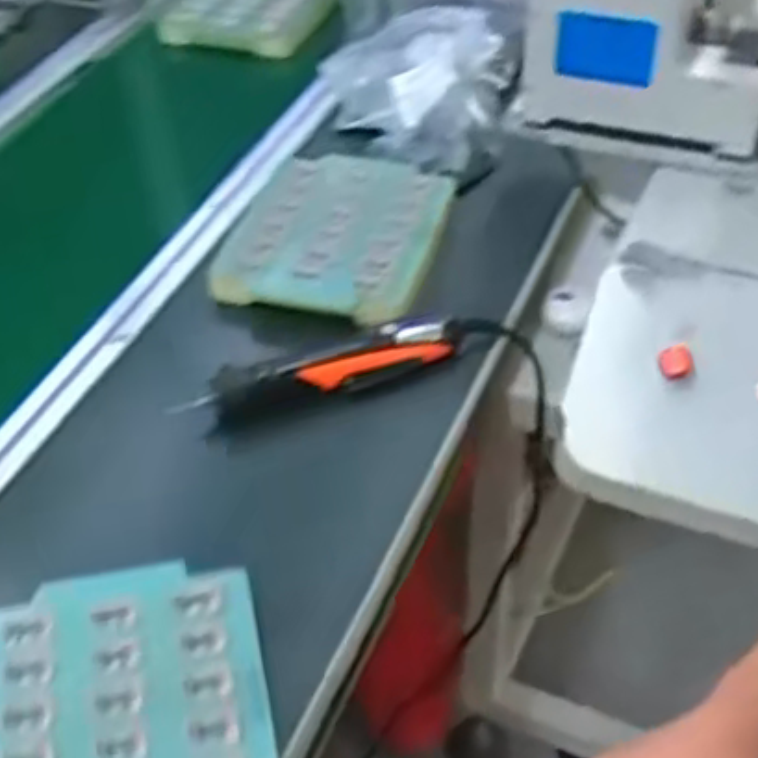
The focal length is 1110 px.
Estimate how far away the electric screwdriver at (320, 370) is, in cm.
90.5
